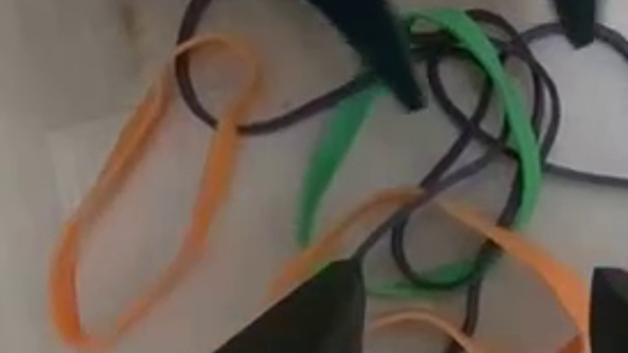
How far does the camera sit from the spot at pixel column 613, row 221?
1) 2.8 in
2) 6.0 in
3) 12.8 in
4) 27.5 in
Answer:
2)
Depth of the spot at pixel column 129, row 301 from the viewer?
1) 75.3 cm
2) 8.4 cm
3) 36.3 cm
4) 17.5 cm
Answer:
4)
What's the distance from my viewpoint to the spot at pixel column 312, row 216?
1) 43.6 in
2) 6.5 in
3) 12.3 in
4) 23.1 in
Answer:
2)
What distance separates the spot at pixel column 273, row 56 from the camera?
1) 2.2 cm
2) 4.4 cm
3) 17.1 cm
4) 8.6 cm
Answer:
3)
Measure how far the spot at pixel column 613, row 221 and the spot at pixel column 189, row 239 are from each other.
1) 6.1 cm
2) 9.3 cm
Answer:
2)
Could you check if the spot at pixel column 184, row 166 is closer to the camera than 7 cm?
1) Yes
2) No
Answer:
2)
